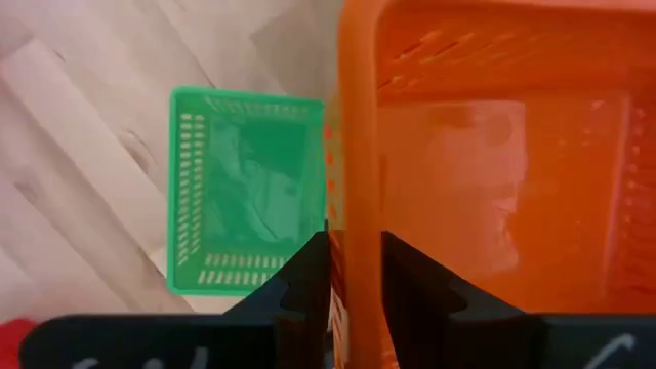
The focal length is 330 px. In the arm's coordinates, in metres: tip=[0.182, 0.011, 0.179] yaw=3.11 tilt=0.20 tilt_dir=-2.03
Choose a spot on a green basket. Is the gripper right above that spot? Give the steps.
Green basket: pixel (247, 195)
Spot straight below the gripper: (357, 242)
Error right in the picture ≈ -0.064 m
Error up in the picture ≈ -0.024 m (as if seen from straight overhead; perspective puts the point's pixel above the landing spot)
Picture right, in the arm's axes = (cos(yaw), sin(yaw)) = (cos(3.11), sin(3.11)) = (-1.000, 0.032)
Picture up, in the arm's axes = (-sin(yaw), cos(yaw)) = (-0.032, -1.000)
Move = error right × picture right + error up × picture up = -0.064 × (-1.000, 0.032) + (-0.024) × (-0.032, -1.000) = (0.065, 0.022) m
Target = tip + move = (0.182, 0.011) + (0.065, 0.022) = (0.247, 0.033) m
Length of the move = √(0.065² + 0.022²) = 0.069 m
Lined up (within 0.02 m)? 0.069 ≥ 0.02, so no
